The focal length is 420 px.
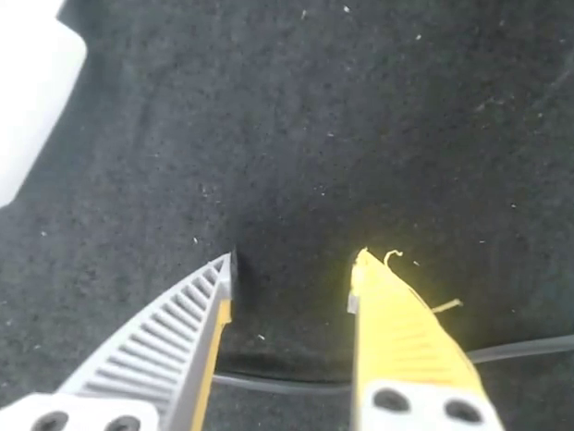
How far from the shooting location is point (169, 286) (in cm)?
11.9

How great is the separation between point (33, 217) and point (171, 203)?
0.037 meters

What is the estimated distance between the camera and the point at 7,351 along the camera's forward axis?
4.76 inches

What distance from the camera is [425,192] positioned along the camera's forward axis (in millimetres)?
120

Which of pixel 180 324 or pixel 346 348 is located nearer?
pixel 180 324

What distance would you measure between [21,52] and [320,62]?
69mm

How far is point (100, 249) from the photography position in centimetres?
11.6

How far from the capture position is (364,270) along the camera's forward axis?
0.114m

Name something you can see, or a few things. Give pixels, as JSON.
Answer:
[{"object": "black cable", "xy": [278, 385]}]

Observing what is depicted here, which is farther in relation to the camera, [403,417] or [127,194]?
[127,194]

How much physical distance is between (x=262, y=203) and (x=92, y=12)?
0.064 m

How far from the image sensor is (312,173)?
0.381 feet

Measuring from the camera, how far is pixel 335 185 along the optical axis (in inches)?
4.62

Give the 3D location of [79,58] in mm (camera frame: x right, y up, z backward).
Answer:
(-50, 38, -101)

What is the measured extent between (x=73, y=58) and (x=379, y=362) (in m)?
0.095

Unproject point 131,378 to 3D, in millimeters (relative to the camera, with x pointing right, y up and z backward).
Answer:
(-27, -29, -74)

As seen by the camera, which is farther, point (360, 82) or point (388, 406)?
point (360, 82)

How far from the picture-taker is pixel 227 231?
118 millimetres
